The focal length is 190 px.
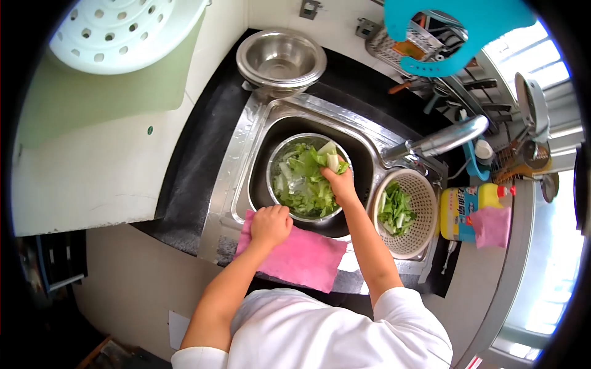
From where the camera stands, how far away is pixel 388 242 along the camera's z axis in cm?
62.8

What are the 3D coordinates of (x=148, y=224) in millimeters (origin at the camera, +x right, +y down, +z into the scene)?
(-416, 101, 386)

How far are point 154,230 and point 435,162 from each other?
99.8 cm

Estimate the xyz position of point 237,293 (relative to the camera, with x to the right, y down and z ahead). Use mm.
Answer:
(-116, 194, 293)

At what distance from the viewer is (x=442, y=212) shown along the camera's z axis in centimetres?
58.0

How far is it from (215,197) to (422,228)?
71.9cm

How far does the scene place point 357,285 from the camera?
1.641 feet

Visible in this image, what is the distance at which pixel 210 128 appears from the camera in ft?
1.470

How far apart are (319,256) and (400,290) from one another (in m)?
0.248

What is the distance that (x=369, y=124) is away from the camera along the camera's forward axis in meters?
0.547

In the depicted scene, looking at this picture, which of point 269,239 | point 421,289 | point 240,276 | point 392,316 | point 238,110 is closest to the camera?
point 392,316

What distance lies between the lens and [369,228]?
15.48 inches

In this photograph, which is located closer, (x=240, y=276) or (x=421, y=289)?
(x=240, y=276)

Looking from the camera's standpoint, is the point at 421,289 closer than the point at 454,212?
No

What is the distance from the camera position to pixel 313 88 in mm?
518

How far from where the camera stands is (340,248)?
19.55 inches

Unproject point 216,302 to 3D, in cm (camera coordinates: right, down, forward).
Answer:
(-13.8, 18.8, 24.5)

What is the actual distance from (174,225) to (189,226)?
45 millimetres

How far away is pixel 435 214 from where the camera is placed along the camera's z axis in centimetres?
57.7

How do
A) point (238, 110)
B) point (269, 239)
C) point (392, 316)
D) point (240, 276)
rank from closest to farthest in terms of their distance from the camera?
point (392, 316), point (240, 276), point (269, 239), point (238, 110)

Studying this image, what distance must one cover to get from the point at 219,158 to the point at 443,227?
0.803 m

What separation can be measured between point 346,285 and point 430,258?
37.6cm
